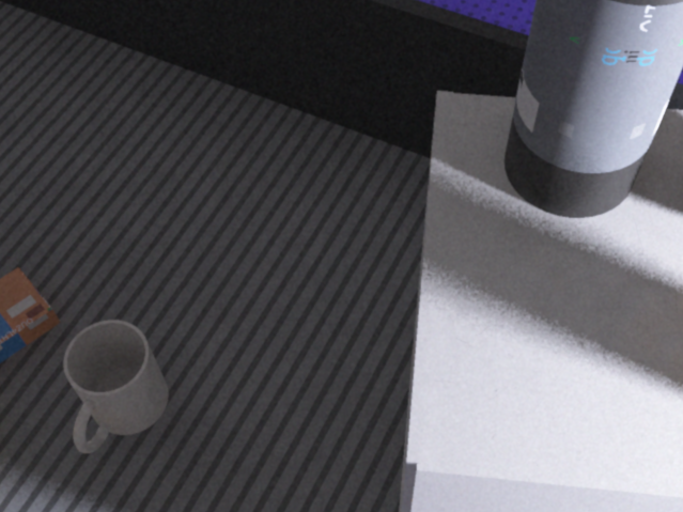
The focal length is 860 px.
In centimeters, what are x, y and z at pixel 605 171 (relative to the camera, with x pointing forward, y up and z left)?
(44.8, 4.4, -13.8)

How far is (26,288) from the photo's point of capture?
868 millimetres

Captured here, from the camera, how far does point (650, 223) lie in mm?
478

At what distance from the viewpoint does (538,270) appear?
0.46 metres

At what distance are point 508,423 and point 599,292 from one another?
0.09 metres

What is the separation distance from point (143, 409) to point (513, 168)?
0.45 metres

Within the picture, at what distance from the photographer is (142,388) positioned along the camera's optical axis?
760 mm

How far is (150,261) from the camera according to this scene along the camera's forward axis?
36.04 inches

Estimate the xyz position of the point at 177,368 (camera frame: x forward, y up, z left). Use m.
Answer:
(0.845, -0.110, 0.160)

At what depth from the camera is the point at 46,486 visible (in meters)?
0.78

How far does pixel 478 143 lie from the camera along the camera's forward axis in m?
0.51

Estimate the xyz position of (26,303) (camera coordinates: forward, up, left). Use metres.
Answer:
(0.858, -0.047, 0.312)

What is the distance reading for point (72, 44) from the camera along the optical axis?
3.616 feet

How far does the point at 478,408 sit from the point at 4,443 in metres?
0.55

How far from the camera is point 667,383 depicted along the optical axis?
0.42 m
